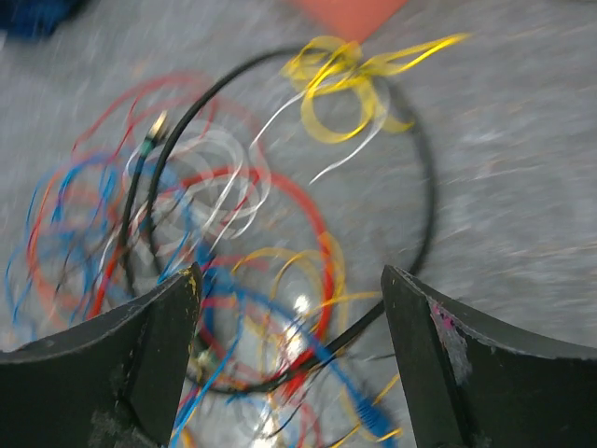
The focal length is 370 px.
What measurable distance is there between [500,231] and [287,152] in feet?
0.599

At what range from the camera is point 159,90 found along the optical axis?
1.297 feet

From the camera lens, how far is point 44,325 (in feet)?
1.184

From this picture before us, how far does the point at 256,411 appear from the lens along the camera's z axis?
0.916 feet

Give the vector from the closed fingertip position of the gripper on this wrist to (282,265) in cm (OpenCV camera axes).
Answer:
(-1.0, 1.3, 15.4)

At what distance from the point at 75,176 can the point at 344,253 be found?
313mm

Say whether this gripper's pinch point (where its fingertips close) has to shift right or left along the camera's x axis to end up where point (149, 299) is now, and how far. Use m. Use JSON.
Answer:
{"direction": "left", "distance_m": 0.041}

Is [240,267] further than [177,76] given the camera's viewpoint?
No

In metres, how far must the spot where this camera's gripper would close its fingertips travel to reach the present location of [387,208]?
0.162

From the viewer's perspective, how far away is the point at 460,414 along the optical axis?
81mm

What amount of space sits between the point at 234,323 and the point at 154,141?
200 millimetres

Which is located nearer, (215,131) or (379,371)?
(379,371)

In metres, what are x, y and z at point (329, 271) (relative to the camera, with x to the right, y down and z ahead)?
(0.026, 0.037, 0.290)

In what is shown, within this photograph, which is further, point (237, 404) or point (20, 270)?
point (20, 270)

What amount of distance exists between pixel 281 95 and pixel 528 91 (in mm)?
206

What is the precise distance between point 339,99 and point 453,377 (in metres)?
0.284

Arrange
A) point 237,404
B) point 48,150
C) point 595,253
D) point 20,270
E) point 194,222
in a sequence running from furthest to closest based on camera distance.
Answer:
point 48,150 > point 20,270 > point 194,222 > point 237,404 > point 595,253

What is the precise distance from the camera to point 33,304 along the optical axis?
372 millimetres

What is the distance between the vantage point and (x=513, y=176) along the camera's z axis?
26.8 centimetres

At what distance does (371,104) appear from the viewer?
31.6 centimetres

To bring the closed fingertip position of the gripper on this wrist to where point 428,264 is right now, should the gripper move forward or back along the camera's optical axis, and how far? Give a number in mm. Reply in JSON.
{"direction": "forward", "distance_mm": 121}

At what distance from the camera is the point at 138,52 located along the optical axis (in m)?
0.421

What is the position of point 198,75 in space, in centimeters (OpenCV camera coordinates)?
(-10.4, -15.8, 38.4)

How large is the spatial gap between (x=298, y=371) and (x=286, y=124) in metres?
0.212

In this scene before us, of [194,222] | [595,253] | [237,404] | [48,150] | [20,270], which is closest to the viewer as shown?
[595,253]

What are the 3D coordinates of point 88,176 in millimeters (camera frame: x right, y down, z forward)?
(-227, -52, 394)

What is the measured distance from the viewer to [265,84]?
355 mm
